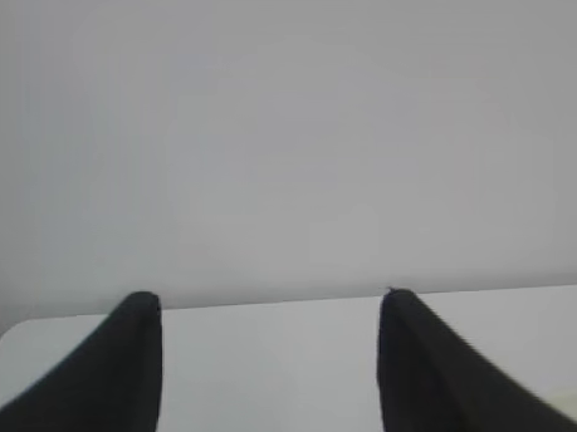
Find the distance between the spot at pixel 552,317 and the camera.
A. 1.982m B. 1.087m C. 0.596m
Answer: C. 0.596m
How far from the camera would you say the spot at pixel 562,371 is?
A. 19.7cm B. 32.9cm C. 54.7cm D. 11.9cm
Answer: C. 54.7cm
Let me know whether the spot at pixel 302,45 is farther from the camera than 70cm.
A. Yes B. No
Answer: B. No
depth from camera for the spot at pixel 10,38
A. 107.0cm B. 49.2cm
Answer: B. 49.2cm
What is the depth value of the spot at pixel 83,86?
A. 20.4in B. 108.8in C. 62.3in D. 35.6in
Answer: A. 20.4in
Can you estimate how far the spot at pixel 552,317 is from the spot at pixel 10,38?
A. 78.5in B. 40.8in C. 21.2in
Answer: C. 21.2in
